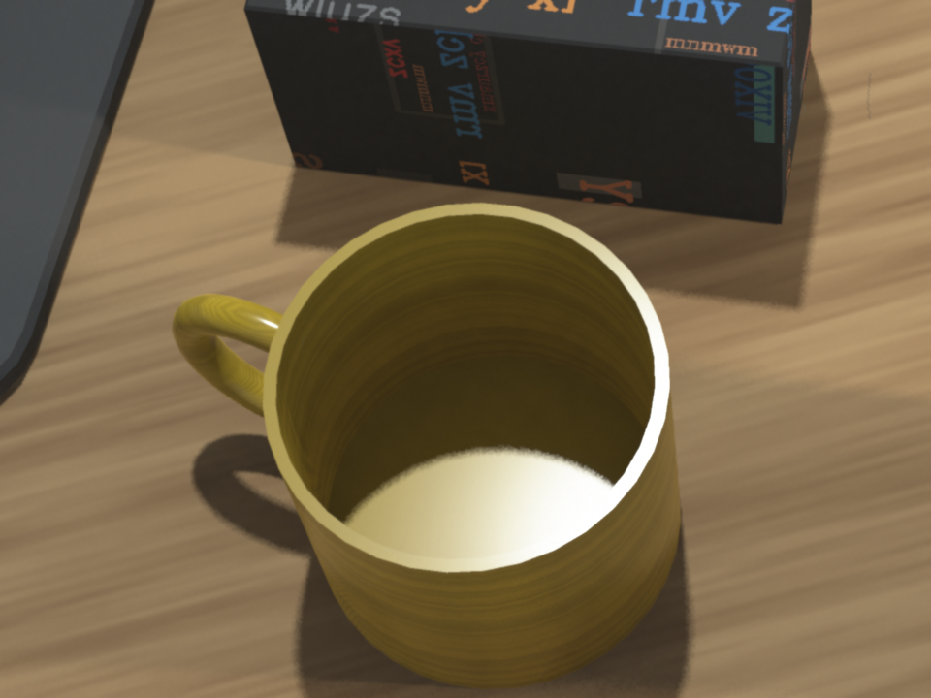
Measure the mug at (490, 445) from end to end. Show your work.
Actual span ~ 11.9 cm
Opposite edges: (359, 237), (615, 643)
Span in the image = sqrt((615 - 359)**2 + (643 - 237)**2) = 480 px
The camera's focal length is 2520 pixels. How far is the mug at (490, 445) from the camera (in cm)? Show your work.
Depth = focal length * actual span / span in the image = 2520 * 11.9 / 480 = 62.5 cm
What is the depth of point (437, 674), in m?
0.614
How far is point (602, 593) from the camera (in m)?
0.585
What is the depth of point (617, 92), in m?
0.621
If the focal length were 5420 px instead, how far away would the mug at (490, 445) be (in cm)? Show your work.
Depth = focal length * actual span / span in the image = 5420 * 11.9 / 480 = 134.4 cm
